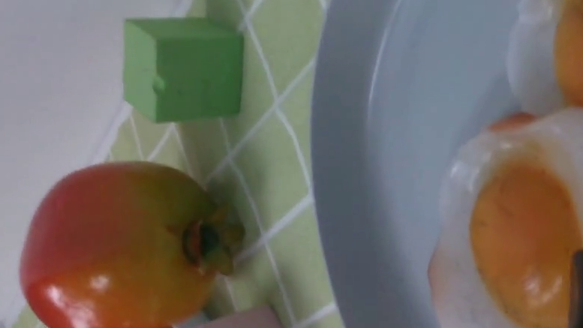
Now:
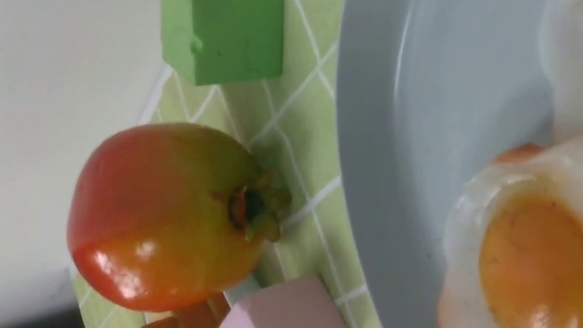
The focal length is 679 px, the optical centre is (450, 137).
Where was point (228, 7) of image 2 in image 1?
[190, 50]
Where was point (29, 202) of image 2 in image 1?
out of view
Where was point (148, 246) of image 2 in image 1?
[103, 279]
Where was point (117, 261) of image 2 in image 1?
[71, 294]
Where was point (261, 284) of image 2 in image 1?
[211, 318]
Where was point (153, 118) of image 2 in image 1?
[107, 159]
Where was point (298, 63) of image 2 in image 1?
[255, 102]
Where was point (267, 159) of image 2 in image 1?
[221, 195]
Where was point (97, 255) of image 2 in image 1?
[51, 289]
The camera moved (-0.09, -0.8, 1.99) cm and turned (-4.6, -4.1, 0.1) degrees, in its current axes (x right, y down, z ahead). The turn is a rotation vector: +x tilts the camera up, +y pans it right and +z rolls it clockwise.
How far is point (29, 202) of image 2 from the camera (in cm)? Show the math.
Same point in image 1: out of view, so can't triangulate
Depth by eye: about 51.7 cm
